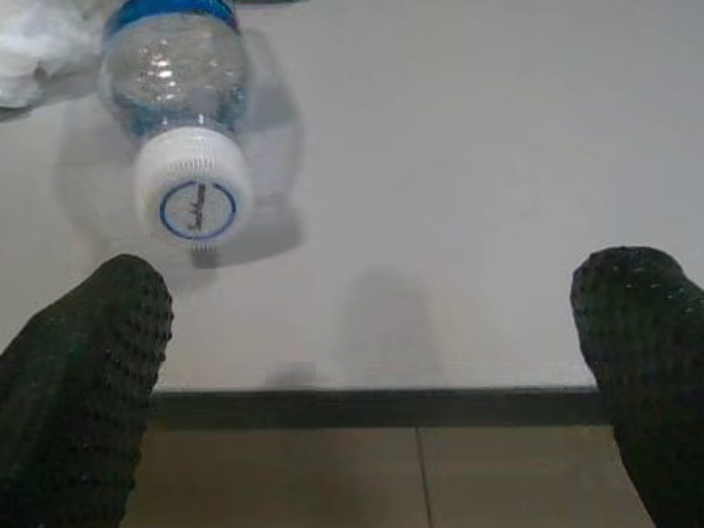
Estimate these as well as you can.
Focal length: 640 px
From the viewpoint of this photo, the point at column 165, row 41 is 8 inches away.
From the viewpoint of this photo, the point at column 173, row 107 is 7 inches away.
From the viewpoint of this photo, the point at column 188, row 379 is 6 inches away.
From the viewpoint of this photo, the point at column 703, row 238 is 8 inches away.
From the viewpoint of this photo, the point at column 634, row 361 is 3 inches away.
From the viewpoint of this photo, the point at column 362, row 347 is 7 inches away.
